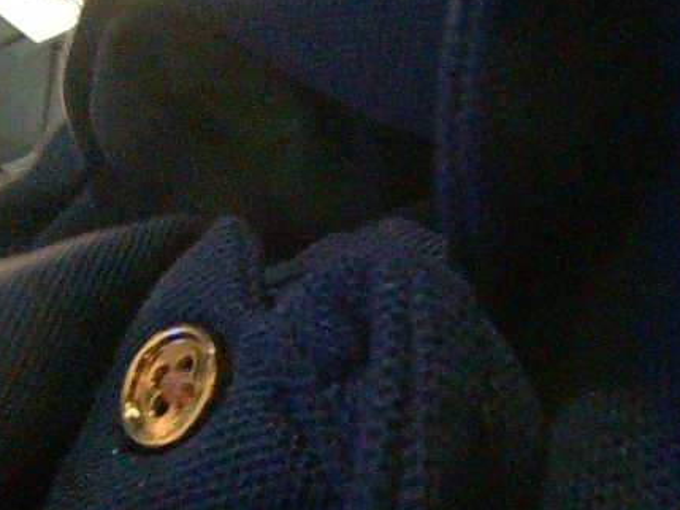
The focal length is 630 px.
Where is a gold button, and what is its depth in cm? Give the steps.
Location: (171, 387)
Opposite edges: (138, 445), (197, 328)
Apparent span = √((197 - 138)² + (445 - 328)²) = 131 px
Real span ≈ 1.3 cm
Depth = focal length · real span / apparent span = 630 · 1.3 / 131 = 6.3 cm
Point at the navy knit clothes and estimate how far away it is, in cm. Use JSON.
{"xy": [408, 415], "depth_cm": 5.8}
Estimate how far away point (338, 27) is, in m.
0.067
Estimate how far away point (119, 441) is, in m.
0.065
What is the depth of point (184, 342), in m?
0.066
